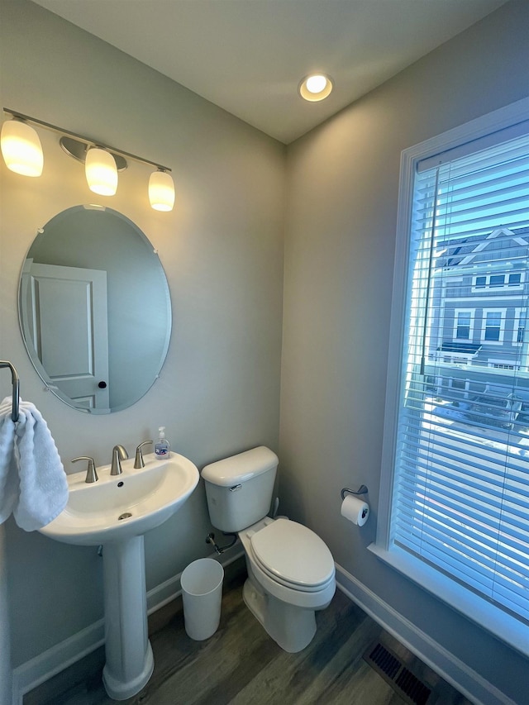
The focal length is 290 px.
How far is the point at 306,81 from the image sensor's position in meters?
1.32

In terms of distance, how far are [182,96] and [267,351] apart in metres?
1.37

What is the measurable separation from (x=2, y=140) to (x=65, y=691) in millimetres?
2051

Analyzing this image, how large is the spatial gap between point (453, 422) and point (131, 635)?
157cm

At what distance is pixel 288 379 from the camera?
1907mm

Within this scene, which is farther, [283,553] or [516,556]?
[283,553]

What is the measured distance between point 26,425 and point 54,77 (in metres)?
1.26

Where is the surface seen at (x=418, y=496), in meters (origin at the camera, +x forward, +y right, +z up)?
(1.32, 0.70, -0.66)

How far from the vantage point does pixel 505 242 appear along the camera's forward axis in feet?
3.42

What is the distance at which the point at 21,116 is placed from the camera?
98cm

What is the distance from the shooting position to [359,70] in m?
1.26

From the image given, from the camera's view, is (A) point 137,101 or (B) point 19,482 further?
(A) point 137,101

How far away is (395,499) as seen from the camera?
139 cm

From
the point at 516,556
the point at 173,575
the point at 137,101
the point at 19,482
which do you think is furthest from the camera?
the point at 173,575

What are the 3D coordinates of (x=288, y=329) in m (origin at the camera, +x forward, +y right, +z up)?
(1.88, 0.15, 0.15)

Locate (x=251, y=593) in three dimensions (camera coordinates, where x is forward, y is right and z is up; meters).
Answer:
(1.57, -0.07, -1.31)

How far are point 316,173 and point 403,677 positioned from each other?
96.6 inches

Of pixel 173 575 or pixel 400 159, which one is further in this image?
pixel 173 575

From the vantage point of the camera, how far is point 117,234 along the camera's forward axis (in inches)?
49.5

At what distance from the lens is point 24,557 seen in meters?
1.12

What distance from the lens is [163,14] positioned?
1050mm

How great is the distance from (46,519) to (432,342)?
151cm

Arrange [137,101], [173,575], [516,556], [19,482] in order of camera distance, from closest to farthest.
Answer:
[19,482]
[516,556]
[137,101]
[173,575]
